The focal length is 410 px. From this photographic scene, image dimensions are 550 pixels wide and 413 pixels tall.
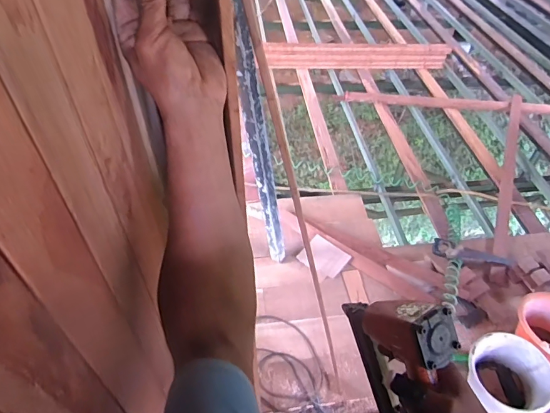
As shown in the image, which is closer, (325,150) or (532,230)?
(532,230)

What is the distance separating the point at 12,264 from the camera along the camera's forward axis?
0.21 metres

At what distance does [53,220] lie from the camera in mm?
255

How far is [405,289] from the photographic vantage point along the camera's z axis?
1775 millimetres

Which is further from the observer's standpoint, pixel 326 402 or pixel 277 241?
pixel 277 241

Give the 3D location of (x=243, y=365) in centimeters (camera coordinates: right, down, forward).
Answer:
(-2.9, 14.9, 38.6)

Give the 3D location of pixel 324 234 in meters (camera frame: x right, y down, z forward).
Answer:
(0.248, 0.142, 2.025)

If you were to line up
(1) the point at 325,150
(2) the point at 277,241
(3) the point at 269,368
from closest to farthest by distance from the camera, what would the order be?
(3) the point at 269,368 < (2) the point at 277,241 < (1) the point at 325,150

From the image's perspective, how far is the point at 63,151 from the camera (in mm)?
273

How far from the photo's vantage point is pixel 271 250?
1.90 meters

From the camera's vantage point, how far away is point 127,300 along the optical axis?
0.38m

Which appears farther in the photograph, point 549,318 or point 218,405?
point 549,318

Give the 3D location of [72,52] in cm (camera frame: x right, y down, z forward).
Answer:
(-14.4, -11.0, 29.8)

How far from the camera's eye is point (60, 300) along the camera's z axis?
0.26 meters

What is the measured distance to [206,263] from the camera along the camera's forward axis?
38.1 centimetres

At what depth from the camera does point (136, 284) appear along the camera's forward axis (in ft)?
1.34

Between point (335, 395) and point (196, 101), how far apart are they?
1351mm

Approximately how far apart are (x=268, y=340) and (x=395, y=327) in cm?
123.6

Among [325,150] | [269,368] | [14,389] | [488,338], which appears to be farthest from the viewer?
[325,150]

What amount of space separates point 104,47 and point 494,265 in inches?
72.80

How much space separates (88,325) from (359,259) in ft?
5.41

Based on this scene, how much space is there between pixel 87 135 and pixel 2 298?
153 mm

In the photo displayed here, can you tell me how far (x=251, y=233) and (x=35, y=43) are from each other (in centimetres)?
165.3
